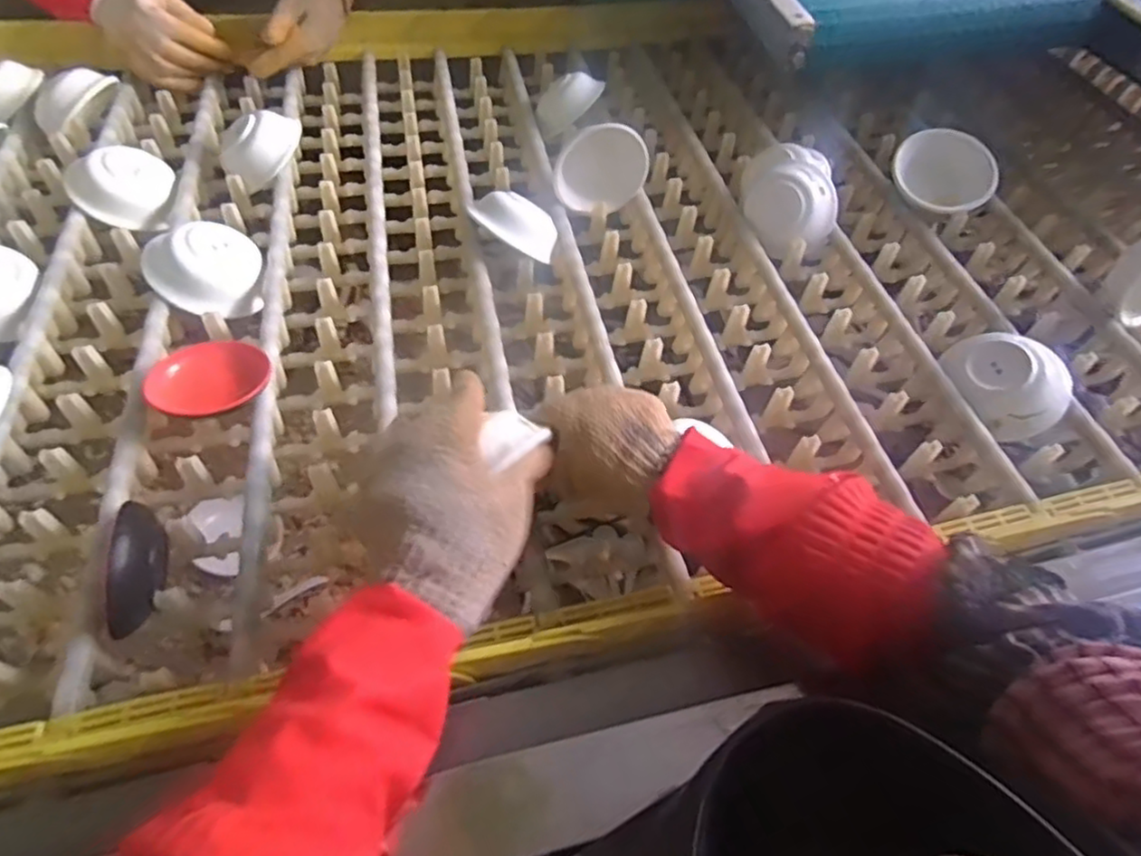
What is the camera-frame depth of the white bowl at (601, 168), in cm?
76.0
